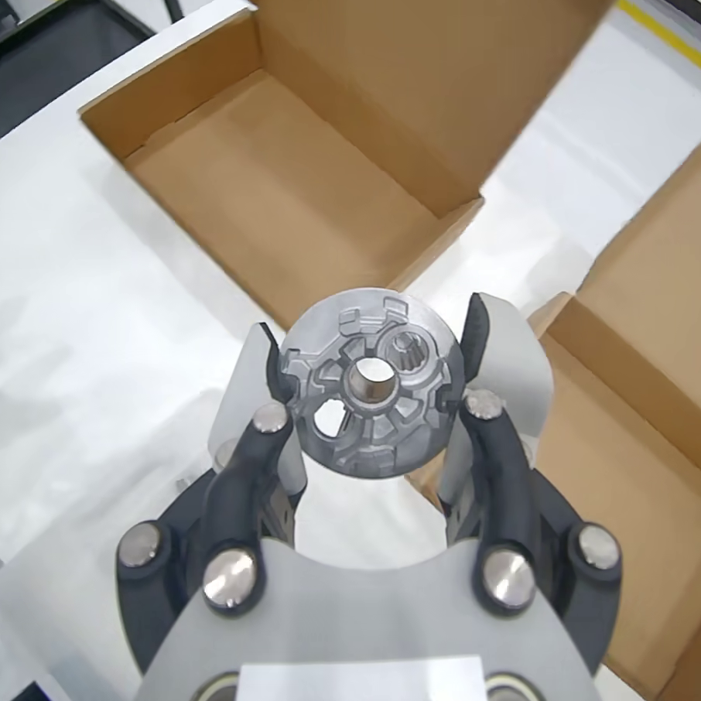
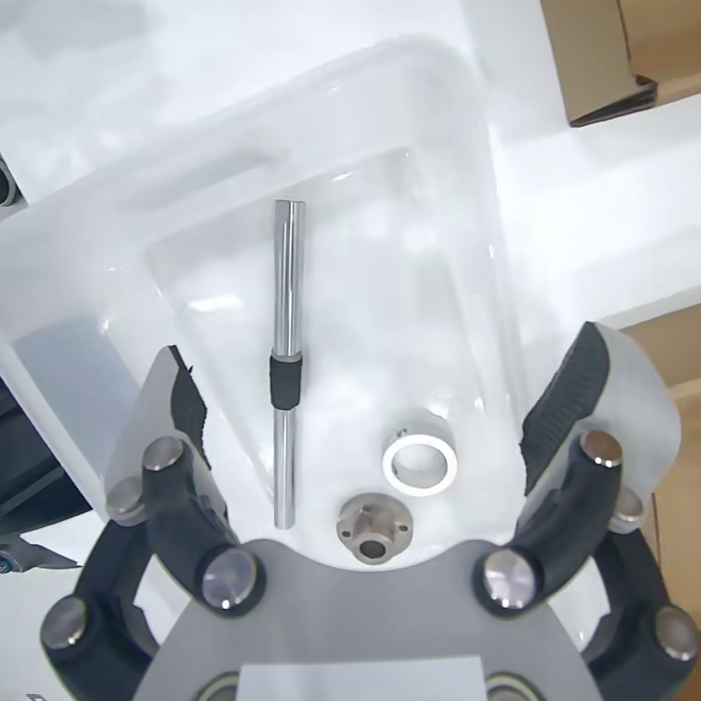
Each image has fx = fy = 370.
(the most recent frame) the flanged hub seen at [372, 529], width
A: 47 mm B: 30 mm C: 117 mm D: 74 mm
A

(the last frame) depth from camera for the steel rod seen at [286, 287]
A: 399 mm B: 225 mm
B

